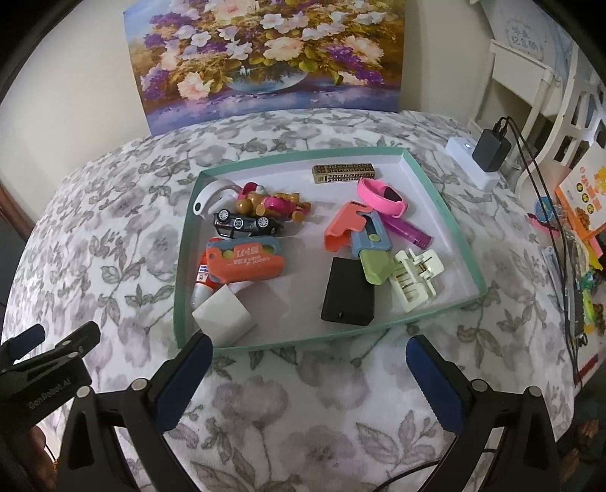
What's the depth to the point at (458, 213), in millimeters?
around 261 mm
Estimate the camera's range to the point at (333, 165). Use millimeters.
around 279 mm
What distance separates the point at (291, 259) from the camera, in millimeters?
around 231 mm
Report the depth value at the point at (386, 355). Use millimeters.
around 185 mm
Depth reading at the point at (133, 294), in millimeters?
around 220 mm
